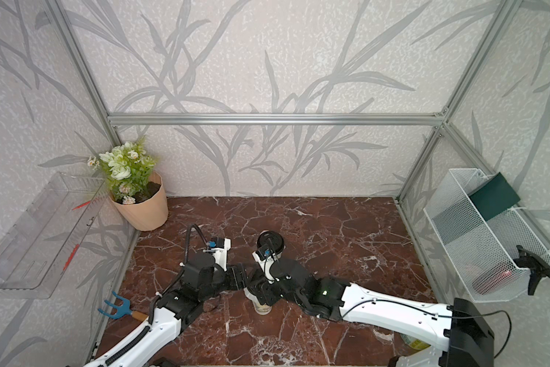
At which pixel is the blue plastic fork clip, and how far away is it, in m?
(123, 310), 0.902 m
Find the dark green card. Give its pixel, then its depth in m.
(495, 196), 0.739 m
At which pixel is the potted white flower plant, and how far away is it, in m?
(137, 190), 1.042 m
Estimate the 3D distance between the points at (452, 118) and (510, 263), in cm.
57.2
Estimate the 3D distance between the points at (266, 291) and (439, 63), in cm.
87.7
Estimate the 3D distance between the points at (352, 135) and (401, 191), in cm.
39.9
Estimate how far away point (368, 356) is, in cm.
81.1
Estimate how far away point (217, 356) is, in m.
0.812
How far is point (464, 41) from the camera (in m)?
0.794
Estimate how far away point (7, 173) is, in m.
0.611
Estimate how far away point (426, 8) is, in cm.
74.1
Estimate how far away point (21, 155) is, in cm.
64.7
